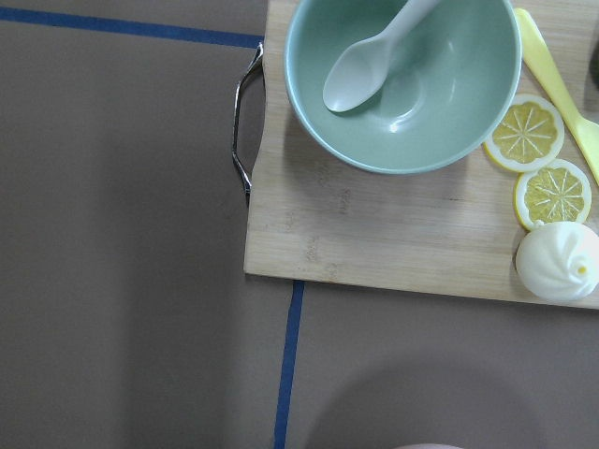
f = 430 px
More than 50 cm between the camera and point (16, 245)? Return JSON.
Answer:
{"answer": false}
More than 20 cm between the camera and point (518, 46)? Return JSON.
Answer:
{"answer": true}
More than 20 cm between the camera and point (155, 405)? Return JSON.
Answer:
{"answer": true}
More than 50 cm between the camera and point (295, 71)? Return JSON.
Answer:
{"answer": false}
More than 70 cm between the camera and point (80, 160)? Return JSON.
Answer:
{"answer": false}
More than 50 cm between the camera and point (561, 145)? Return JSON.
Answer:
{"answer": false}
